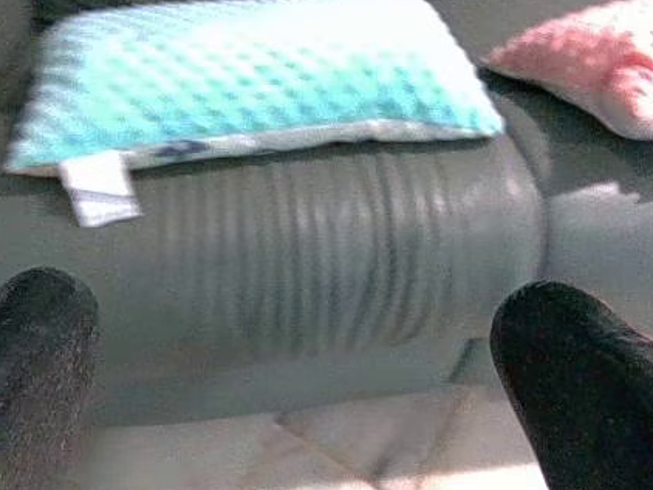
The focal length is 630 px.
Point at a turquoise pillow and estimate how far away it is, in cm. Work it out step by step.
Pixel: (246, 71)
Endpoints: (12, 138), (453, 37)
Apparent size = √((453 − 12)² + (138 − 37)²) = 452 px
Actual size ≈ 41.6 cm
Depth = focal length × actual size ÷ apparent size = 630 × 41.6 ÷ 452 = 58.0 cm
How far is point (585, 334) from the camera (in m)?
0.080
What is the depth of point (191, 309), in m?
0.547
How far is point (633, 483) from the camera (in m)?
0.067
